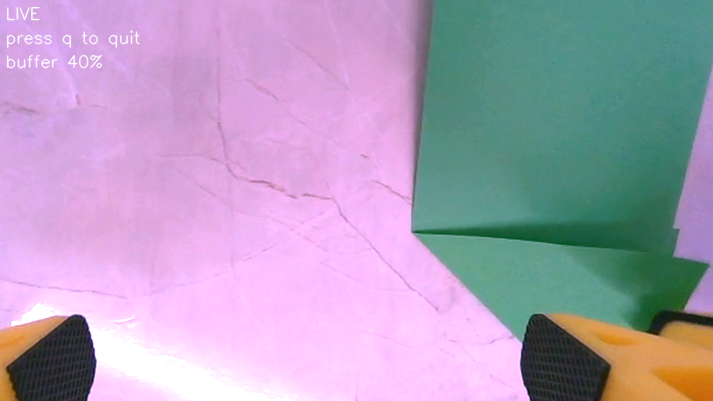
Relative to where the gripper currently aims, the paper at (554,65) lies 0.086 m right and 0.026 m up.
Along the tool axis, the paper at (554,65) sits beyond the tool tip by 0.096 m.
